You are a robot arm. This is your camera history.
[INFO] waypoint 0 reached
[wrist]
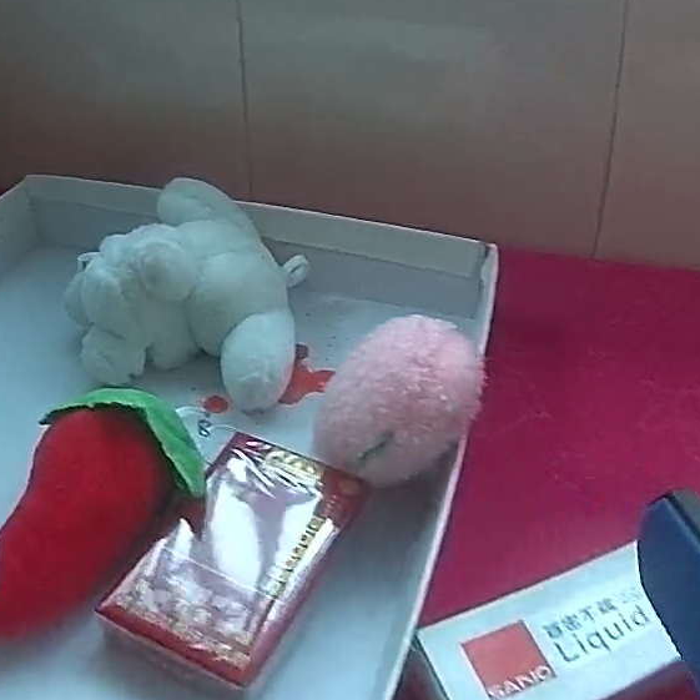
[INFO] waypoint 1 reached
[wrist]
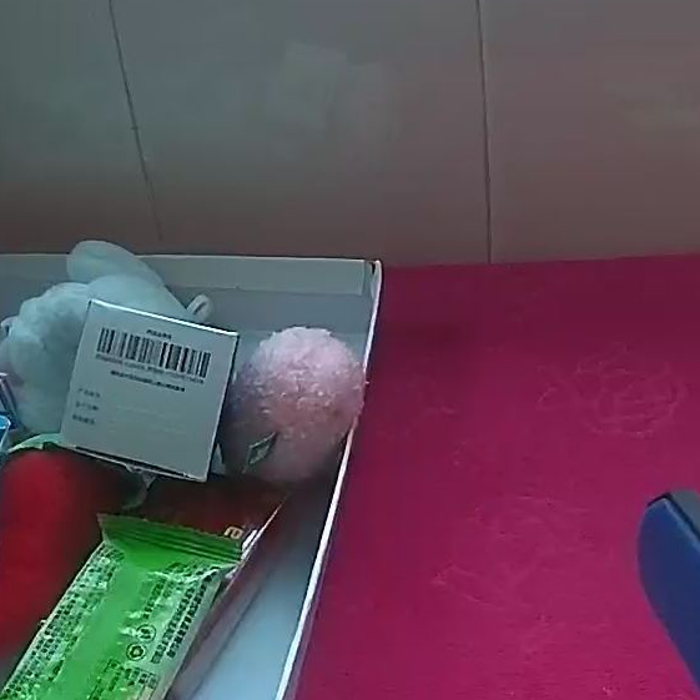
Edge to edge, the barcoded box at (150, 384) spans 0.050 m.
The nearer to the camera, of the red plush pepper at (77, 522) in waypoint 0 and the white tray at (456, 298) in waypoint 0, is the red plush pepper.
